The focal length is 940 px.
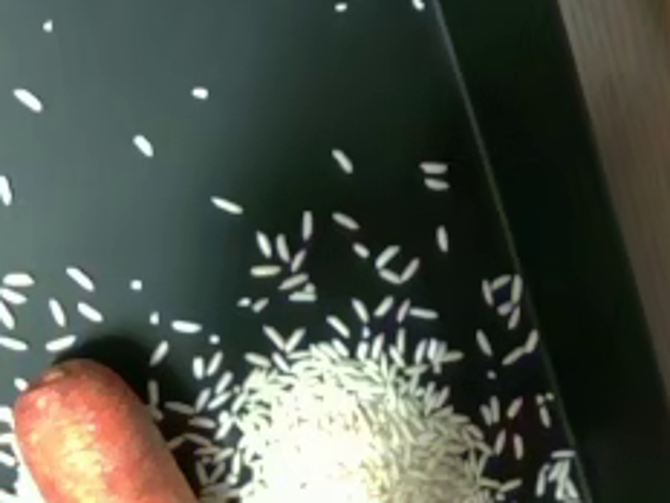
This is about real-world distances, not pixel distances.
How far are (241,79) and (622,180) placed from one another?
0.11 metres

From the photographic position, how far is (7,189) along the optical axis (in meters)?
0.21

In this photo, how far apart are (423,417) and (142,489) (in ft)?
0.25

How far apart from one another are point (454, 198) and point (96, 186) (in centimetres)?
8.8

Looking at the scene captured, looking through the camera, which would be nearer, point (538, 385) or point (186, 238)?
point (186, 238)

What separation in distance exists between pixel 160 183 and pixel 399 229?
6.0 cm

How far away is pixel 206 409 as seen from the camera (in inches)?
9.00

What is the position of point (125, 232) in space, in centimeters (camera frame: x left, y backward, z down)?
(4.9, -21.9, -0.4)

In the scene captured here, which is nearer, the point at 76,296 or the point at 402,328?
the point at 76,296

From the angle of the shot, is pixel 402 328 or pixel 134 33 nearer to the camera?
pixel 134 33

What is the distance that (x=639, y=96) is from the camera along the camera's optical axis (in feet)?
0.82

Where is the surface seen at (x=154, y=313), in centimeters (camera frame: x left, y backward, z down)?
(4.3, -22.3, 1.5)

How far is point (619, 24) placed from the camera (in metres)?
0.25

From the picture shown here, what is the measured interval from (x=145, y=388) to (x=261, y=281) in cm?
3.7

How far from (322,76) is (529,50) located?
0.05 m

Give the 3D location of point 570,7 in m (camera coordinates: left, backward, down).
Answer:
(-0.061, -0.243, -0.064)

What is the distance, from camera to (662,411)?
224 millimetres

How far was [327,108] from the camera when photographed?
0.746ft

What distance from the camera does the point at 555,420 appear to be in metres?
0.25

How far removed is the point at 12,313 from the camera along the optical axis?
215 millimetres

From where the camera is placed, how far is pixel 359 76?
228 millimetres
